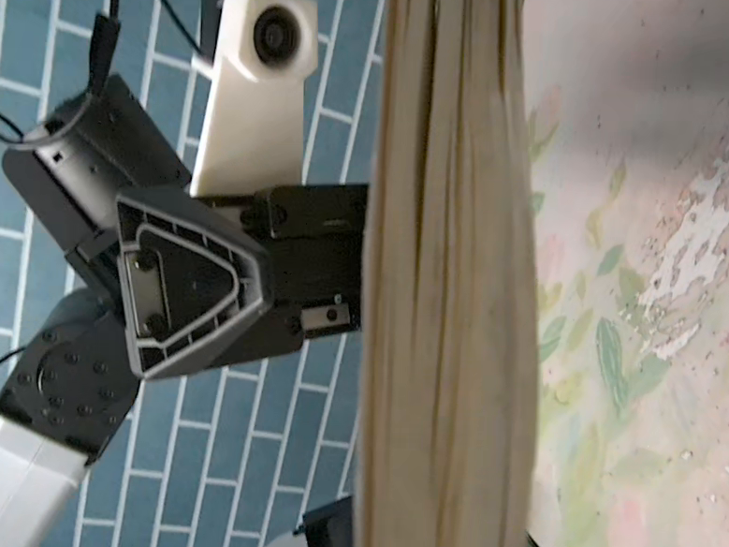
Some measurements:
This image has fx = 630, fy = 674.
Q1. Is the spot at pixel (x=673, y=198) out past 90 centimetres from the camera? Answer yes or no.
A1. No

